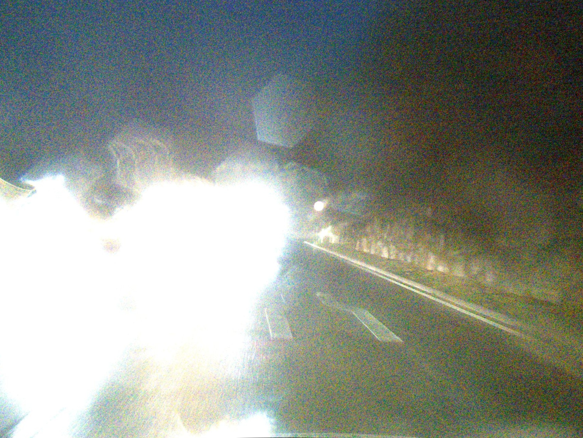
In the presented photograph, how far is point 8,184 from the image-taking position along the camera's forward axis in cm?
5947

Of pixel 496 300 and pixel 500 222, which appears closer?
pixel 496 300

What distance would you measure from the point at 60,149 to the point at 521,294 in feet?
135

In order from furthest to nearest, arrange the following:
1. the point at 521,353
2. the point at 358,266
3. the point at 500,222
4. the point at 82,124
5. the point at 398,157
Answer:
the point at 82,124, the point at 398,157, the point at 358,266, the point at 500,222, the point at 521,353

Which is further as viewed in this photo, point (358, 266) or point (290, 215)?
point (290, 215)

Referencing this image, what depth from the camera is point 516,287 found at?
11.2 metres

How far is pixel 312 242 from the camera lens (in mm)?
40420

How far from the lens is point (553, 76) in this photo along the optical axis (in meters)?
17.0

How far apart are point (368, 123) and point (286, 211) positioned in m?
8.45

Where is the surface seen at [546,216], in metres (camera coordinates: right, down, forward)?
(4.65, -0.04, 10.81)

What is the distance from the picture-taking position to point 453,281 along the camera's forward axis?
13.7 m

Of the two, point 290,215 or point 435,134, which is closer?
point 435,134

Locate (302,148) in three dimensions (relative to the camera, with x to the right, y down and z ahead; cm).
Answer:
(73, -457, 4021)

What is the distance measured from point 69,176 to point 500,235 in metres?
72.9

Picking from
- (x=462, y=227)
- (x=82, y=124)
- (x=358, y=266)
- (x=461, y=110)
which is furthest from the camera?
(x=82, y=124)

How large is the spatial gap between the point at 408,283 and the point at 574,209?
18.2 ft

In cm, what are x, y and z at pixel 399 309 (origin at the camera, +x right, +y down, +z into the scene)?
(196, 156, 1068)

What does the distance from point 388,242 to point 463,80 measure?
707 centimetres

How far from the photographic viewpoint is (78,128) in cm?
4501

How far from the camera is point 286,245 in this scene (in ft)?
132

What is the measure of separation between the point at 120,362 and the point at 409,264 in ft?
42.7

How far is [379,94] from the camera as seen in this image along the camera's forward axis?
125 ft

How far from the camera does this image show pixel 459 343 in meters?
7.81
